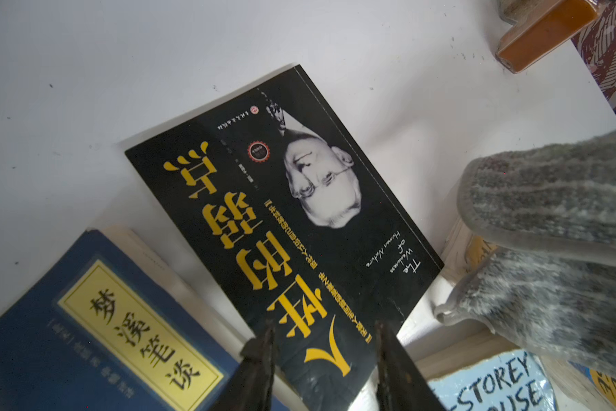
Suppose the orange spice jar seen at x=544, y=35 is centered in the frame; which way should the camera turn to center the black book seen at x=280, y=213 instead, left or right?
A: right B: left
B
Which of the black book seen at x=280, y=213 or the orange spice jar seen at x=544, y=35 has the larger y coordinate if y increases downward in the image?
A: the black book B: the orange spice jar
A
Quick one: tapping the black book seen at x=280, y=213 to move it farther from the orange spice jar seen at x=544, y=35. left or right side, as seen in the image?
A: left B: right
B
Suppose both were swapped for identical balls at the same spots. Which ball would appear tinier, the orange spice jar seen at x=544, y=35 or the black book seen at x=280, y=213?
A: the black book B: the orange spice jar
B
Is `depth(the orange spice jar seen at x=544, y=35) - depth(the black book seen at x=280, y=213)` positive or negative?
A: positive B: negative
A
